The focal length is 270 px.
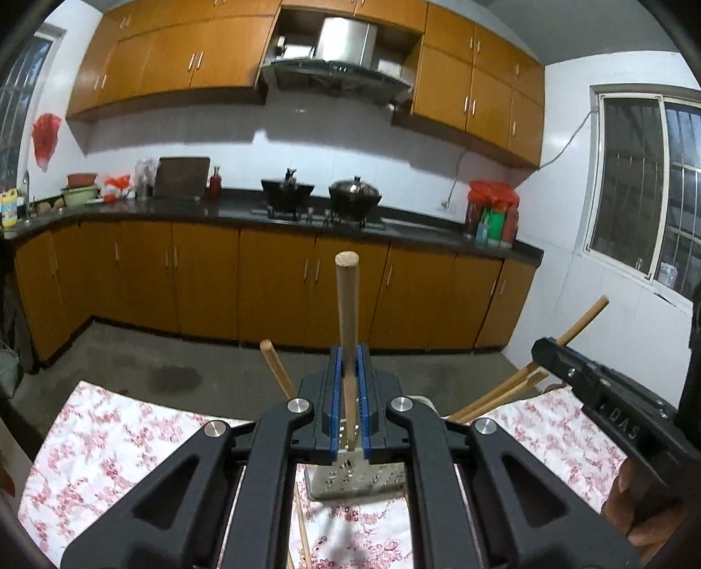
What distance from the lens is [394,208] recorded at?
1.91m

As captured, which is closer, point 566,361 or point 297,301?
point 566,361

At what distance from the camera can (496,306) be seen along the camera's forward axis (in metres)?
1.69

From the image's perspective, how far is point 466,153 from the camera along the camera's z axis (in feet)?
6.04

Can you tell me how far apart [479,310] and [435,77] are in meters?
1.57

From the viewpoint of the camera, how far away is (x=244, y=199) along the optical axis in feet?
5.53

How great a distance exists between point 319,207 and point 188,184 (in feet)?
3.13

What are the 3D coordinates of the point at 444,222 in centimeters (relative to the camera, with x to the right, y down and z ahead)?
(74.8, -48.5, 199.9)

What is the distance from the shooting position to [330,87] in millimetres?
1384

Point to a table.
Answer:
[108,433]

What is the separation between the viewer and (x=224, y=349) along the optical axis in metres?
1.46

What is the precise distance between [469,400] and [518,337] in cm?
78.5

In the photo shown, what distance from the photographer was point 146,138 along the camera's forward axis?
1375 millimetres

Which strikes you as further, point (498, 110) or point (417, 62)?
point (498, 110)

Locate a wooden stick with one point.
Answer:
(347,314)

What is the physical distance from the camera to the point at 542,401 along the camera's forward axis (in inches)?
19.44

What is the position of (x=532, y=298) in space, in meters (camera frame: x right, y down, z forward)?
(1.358, 0.108, 1.684)

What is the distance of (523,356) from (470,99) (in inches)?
73.63

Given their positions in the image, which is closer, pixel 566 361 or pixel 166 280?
pixel 566 361
